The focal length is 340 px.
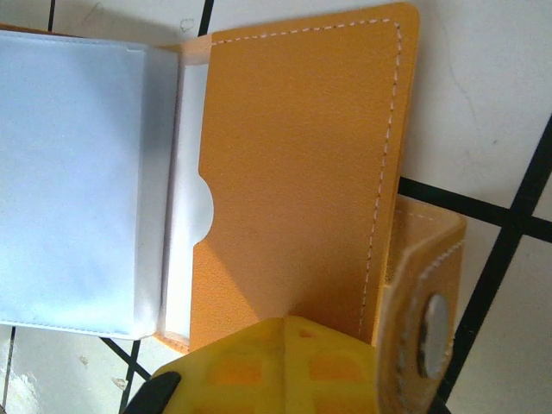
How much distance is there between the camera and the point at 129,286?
0.371ft

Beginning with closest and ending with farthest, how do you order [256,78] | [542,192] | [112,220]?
[542,192] < [256,78] < [112,220]

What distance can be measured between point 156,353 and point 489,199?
120 millimetres

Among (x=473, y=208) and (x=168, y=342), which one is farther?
(x=168, y=342)

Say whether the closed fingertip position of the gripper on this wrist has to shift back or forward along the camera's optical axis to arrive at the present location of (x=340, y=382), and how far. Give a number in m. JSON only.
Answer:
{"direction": "back", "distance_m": 0.033}

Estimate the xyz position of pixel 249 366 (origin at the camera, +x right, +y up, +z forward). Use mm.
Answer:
(-5, -31, 67)

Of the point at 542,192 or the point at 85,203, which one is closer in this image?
the point at 542,192

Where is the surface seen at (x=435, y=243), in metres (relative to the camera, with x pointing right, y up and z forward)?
(0.034, -0.007, 0.072)

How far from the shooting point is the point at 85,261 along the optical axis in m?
0.115

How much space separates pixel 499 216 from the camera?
0.070m

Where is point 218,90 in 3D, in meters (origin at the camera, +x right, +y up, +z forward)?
(-0.016, 0.034, 0.096)

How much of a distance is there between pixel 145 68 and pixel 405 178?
0.270ft

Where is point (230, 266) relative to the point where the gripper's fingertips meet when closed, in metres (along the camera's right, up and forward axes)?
(-0.015, 0.018, 0.005)

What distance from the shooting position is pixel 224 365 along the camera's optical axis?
68mm

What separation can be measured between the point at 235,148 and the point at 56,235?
0.072m

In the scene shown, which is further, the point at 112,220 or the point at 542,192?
the point at 112,220

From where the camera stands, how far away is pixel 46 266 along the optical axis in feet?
0.388

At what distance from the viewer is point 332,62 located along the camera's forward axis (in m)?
0.078

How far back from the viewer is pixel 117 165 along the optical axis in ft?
0.354

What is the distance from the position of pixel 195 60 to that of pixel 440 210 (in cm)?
8.3

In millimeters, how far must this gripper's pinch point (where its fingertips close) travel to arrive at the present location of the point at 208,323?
25

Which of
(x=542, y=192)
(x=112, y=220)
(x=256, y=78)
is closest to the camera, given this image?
(x=542, y=192)

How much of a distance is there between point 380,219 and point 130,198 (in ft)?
0.255

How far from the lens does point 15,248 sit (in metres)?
0.119

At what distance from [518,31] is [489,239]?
0.138 ft

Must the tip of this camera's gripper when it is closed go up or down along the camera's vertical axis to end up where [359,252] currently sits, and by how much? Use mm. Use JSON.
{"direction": "up", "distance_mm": 25}

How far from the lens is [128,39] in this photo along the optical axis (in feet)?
0.426
